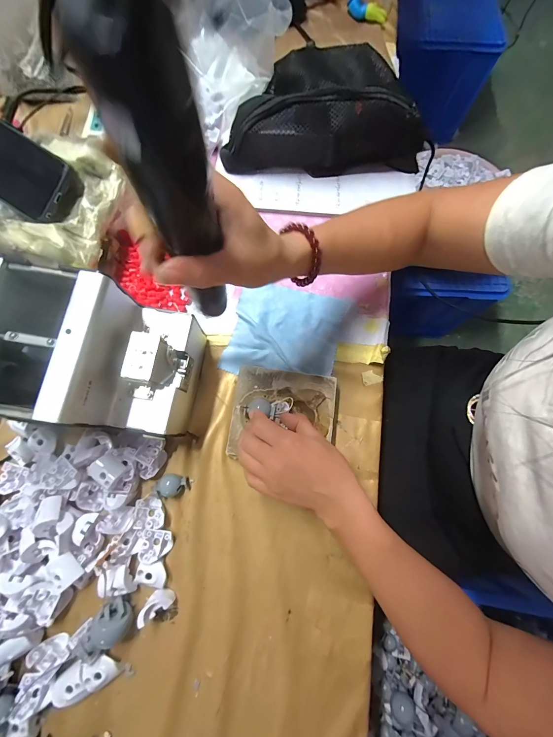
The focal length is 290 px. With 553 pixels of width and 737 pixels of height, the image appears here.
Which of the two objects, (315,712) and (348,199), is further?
(348,199)

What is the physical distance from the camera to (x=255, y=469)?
0.920 feet

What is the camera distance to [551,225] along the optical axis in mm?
207

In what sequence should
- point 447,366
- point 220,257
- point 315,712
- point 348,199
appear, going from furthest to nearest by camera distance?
point 447,366, point 348,199, point 315,712, point 220,257

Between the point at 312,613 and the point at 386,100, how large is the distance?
612 millimetres

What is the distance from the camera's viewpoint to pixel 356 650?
0.320 metres

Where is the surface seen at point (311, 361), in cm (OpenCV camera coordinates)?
(4.4, -0.9, 37.2)

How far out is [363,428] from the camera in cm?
36.1

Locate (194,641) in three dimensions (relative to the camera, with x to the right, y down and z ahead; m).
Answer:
(-0.087, 0.289, 0.311)

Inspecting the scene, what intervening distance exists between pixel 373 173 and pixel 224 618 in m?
0.599

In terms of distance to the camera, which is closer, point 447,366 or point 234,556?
point 234,556

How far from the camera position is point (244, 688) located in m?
0.305

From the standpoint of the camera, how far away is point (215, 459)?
34.6 cm

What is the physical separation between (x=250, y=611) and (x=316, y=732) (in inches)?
5.29

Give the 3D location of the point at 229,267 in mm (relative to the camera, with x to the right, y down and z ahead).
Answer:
(-30, -65, 188)

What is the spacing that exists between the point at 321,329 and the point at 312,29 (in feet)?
1.922

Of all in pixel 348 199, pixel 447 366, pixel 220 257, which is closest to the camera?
pixel 220 257

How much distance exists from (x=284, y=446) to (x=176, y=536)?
0.591 ft

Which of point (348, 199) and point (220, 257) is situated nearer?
point (220, 257)

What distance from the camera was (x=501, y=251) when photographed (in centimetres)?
24.4

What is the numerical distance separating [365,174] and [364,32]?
350mm

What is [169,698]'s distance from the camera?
30.1 centimetres

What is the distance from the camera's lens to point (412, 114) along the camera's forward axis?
1.220ft
